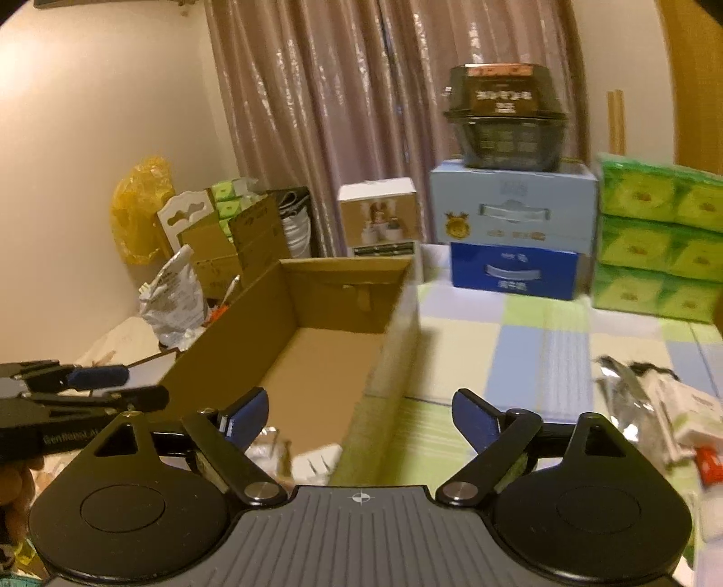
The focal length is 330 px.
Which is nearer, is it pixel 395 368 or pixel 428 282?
pixel 395 368

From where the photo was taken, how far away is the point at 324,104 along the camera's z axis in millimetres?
1397

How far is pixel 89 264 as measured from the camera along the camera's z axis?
1.17m

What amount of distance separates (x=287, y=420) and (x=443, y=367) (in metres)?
0.22

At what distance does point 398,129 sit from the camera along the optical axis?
1.35 metres

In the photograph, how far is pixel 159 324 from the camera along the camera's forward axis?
101.8 cm

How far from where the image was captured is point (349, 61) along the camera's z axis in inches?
49.31

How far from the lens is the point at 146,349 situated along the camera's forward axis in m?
1.11

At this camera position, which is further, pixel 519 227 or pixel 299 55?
pixel 299 55

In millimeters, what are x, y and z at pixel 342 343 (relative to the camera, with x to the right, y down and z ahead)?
(-28, 48, 523)

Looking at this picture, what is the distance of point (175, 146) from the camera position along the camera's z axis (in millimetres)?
1479

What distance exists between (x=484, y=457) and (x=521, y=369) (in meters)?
0.39

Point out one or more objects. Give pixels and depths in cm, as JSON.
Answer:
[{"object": "silver foil pack", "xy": [626, 398], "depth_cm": 27.4}]

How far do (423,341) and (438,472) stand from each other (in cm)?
22.0

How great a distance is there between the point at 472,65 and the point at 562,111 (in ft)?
0.50

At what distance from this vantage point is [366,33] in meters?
1.14

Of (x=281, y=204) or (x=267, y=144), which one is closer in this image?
(x=281, y=204)

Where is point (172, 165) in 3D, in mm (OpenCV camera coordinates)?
(-1014, -797, 1498)
